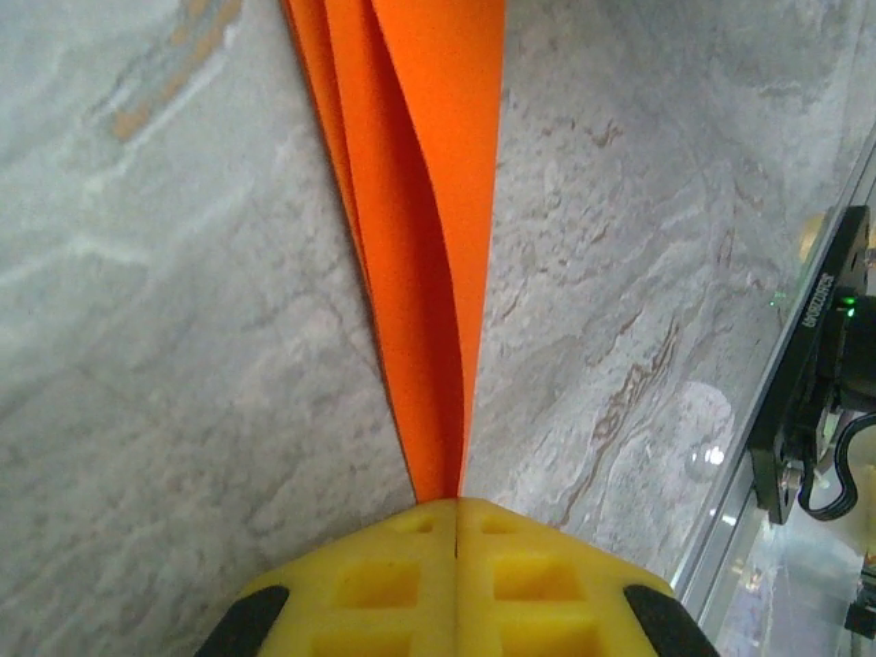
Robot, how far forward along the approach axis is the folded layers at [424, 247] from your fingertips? ~1.0 cm
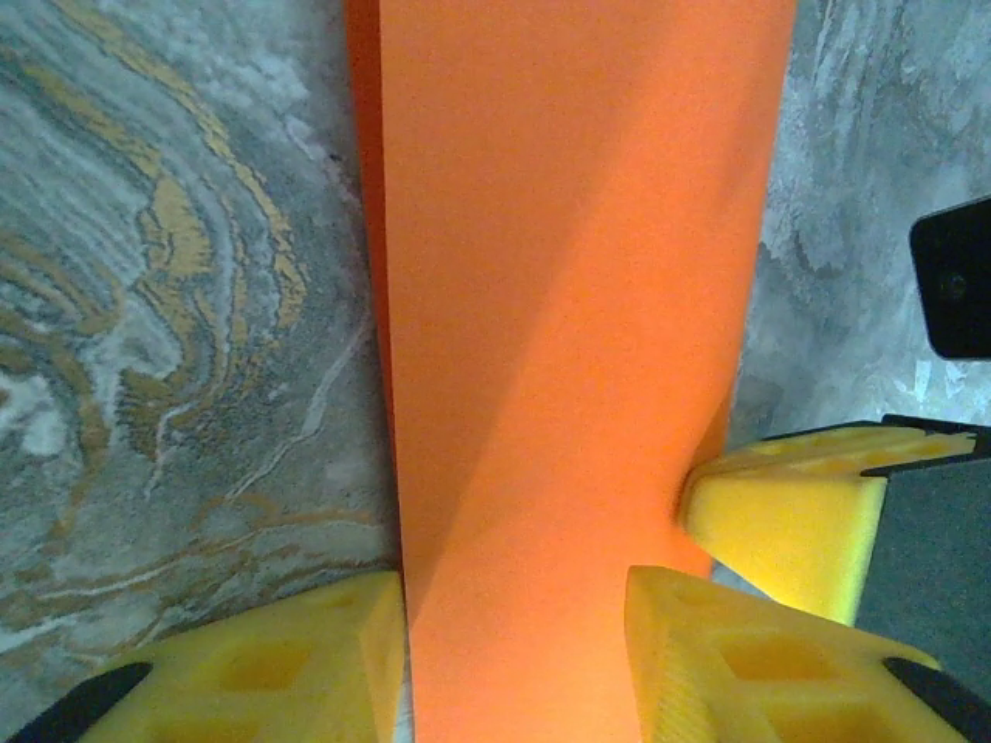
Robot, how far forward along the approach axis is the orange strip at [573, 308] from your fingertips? ~3.1 cm
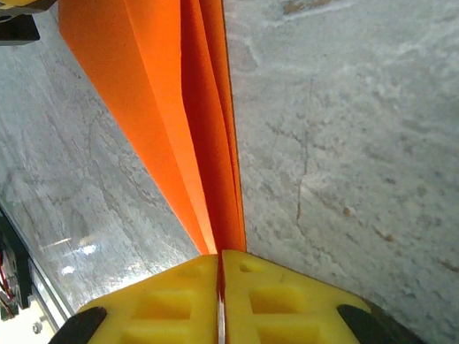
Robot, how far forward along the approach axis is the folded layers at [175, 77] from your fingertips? ~2.8 cm
